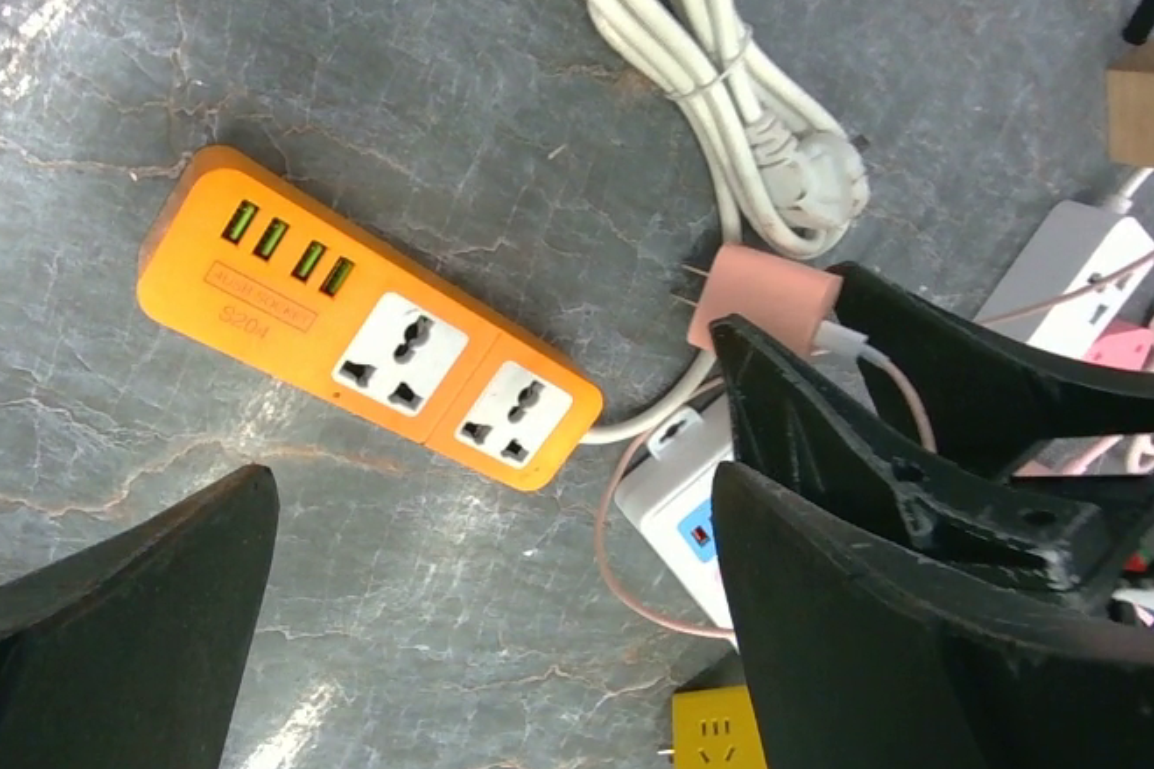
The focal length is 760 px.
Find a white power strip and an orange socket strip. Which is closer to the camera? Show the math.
White power strip: at (661, 496), depth ~ 32.0 cm
Orange socket strip: at (268, 281), depth ~ 21.6 cm
Depths: 21.6 < 32.0
Answer: orange socket strip
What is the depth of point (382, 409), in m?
0.248
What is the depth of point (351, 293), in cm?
22.7
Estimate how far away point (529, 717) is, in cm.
39.3
